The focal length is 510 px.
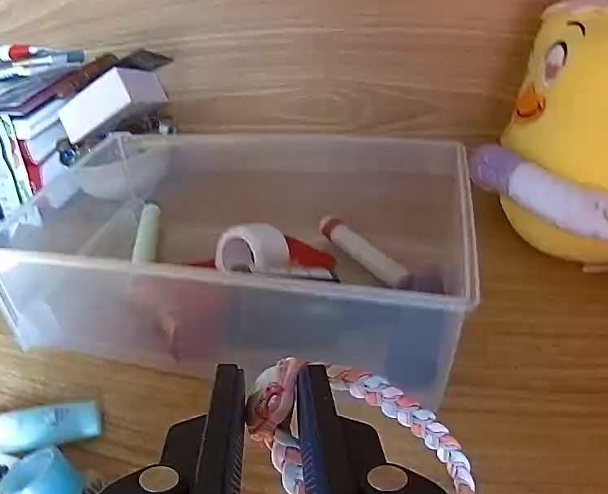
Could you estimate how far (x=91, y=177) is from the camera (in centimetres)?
34.0

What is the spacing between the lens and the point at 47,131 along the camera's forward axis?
405mm

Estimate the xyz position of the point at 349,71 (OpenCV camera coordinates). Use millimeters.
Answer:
(40, -148, 410)

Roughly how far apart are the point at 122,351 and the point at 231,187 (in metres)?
0.155

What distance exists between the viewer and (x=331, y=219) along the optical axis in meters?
0.354

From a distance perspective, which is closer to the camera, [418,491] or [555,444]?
[418,491]

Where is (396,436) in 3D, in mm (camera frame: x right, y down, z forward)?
(39, 78, 197)

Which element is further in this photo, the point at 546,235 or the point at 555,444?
the point at 546,235

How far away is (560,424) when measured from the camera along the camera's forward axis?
21.6 centimetres

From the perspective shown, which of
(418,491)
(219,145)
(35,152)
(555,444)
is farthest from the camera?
(35,152)

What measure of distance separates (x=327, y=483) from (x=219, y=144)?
1.002ft

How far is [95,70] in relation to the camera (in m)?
0.387

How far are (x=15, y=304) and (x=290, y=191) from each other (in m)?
0.202

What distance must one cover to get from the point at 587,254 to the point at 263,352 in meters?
0.209

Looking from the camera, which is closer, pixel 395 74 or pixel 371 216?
pixel 371 216

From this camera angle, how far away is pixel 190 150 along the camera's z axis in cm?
36.0

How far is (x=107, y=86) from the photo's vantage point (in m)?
0.382

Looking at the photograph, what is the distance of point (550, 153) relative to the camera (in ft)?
0.875

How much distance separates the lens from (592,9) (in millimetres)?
250

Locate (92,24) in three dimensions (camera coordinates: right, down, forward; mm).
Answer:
(-202, -218, 427)

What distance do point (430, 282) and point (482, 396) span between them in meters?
0.075

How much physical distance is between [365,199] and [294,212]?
53 mm

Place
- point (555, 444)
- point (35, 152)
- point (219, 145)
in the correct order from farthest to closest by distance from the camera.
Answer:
1. point (35, 152)
2. point (219, 145)
3. point (555, 444)
